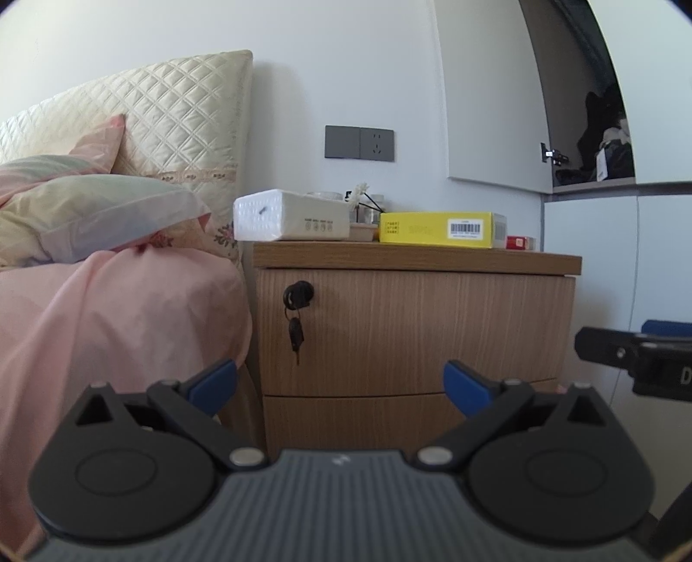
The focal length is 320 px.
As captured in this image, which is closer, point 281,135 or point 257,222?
point 257,222

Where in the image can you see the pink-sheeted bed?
[108, 324]

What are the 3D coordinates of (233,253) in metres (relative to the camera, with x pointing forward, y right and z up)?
(0.635, -0.228, 0.071)

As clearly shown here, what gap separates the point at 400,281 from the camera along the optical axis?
33.0 centimetres

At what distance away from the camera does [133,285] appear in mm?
247

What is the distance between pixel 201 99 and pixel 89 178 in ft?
1.25

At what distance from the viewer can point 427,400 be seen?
1.164ft

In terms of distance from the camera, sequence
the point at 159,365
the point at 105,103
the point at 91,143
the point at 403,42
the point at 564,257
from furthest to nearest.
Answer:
the point at 403,42 → the point at 105,103 → the point at 91,143 → the point at 564,257 → the point at 159,365

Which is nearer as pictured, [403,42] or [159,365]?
[159,365]

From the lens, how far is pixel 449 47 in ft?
2.25

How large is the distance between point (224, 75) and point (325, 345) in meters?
0.65

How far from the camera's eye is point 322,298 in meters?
0.33

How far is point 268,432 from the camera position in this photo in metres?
0.35

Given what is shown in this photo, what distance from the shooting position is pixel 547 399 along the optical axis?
3.14 inches

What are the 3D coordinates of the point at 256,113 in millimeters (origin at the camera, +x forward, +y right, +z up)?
(700, -219, 440)

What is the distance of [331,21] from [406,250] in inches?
31.47

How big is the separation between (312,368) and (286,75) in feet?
2.42

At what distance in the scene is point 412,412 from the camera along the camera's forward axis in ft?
1.17
